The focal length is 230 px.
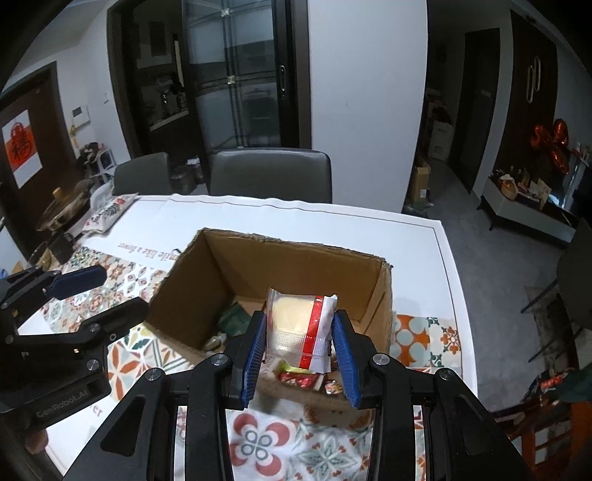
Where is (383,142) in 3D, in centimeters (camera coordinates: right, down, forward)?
(46.5, -61.9, 108.7)

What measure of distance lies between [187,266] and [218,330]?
0.125m

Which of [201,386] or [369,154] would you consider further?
[369,154]

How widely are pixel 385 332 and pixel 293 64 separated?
1343mm

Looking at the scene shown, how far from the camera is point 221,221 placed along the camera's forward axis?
54.3 centimetres

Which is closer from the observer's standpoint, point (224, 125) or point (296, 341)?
point (296, 341)

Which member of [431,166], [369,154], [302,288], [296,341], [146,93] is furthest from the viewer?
[431,166]

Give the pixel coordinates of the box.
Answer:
[281, 255]

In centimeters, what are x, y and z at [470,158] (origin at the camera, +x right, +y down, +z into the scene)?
(206.1, -116.2, 199.2)

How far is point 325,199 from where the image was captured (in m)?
0.601

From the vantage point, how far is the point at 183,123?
194.5cm

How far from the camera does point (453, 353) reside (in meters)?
0.285

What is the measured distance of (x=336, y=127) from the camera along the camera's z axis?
109.2 cm

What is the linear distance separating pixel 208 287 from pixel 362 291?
21.2cm

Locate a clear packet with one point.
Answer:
(300, 328)

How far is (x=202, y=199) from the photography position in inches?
24.65

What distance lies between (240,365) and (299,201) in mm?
544

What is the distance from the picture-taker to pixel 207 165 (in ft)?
5.057

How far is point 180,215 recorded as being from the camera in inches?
22.81
